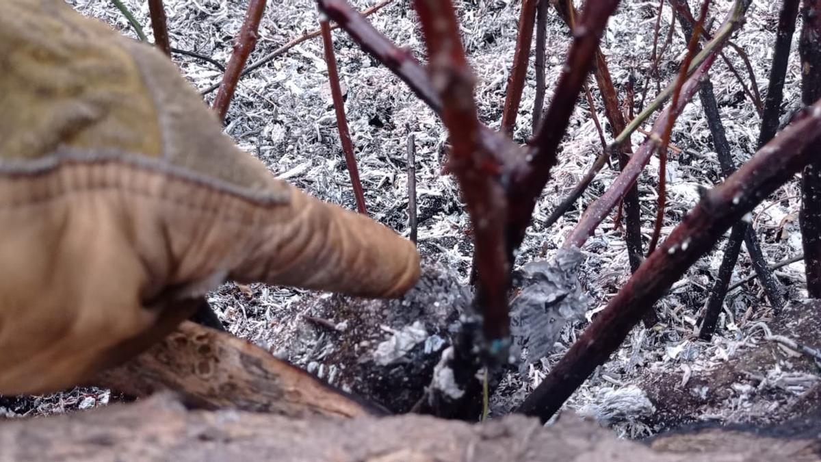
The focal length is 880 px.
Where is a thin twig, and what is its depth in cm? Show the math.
Location: (341, 116)
Opposite edges: (323, 19), (362, 213)
Apparent size = sqrt((362 - 323)^2 + (213 - 19)^2) = 198 px
Real size ≈ 10.9 cm
Depth = focal length * real size / apparent size = 880 * 10.9 / 198 = 48.4 cm
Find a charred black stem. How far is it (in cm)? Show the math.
Location: (722, 281)
Opposite edges: (703, 339), (741, 222)
Apparent size = sqrt((741 - 703)^2 + (339 - 222)^2) = 123 px
Real size ≈ 7.2 cm
Depth = focal length * real size / apparent size = 880 * 7.2 / 123 = 51.5 cm
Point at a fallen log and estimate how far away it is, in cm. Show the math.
Location: (229, 378)
Opposite edges: (96, 376), (384, 413)
Apparent size = sqrt((384 - 96)^2 + (413 - 376)^2) = 290 px
Real size ≈ 12.8 cm
Depth = focal length * real size / apparent size = 880 * 12.8 / 290 = 38.8 cm
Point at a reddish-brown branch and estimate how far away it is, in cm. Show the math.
Location: (633, 164)
Opposite edges: (572, 245), (715, 54)
Apparent size = sqrt((715 - 572)^2 + (245 - 54)^2) = 239 px
Real size ≈ 12.5 cm
Depth = focal length * real size / apparent size = 880 * 12.5 / 239 = 46.0 cm
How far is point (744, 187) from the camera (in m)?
0.331
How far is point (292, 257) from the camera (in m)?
0.370
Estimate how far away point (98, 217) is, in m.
0.317
